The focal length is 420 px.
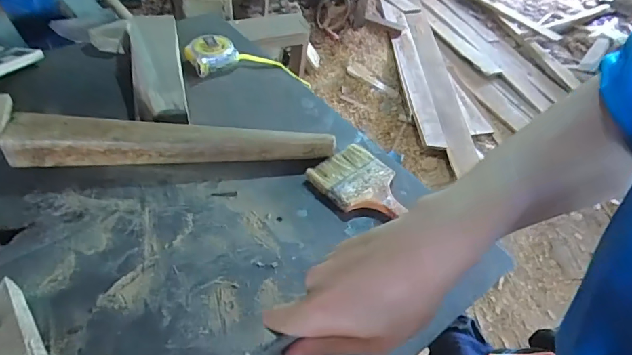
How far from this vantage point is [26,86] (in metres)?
0.55

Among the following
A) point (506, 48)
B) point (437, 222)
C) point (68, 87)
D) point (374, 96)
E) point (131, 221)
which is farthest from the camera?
point (506, 48)

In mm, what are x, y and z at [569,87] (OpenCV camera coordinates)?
(1309, -468, 2173)

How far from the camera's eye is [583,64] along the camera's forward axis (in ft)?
7.20

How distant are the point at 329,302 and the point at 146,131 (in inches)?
12.48

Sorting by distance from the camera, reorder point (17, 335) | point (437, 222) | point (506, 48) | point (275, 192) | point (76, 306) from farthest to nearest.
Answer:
1. point (506, 48)
2. point (275, 192)
3. point (76, 306)
4. point (17, 335)
5. point (437, 222)

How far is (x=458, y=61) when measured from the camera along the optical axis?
2.14 metres

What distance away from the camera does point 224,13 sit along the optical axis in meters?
1.27

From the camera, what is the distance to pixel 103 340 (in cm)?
35.3

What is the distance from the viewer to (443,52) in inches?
85.39

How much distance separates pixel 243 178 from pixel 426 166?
1300 mm

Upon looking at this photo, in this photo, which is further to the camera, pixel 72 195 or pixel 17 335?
pixel 72 195

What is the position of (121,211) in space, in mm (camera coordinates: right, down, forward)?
(-205, 35, 442)

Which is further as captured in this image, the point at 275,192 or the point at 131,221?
the point at 275,192

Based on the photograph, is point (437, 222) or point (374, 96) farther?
point (374, 96)

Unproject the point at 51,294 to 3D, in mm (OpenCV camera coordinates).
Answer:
(-235, 104, 374)

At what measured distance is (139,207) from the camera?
450 mm

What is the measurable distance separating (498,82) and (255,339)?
2.04 metres

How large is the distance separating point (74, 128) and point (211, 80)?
0.21m

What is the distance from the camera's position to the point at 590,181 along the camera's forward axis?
1.003 feet

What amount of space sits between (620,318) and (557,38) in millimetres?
2636

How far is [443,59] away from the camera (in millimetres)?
2137

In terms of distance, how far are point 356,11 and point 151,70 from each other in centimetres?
190.0
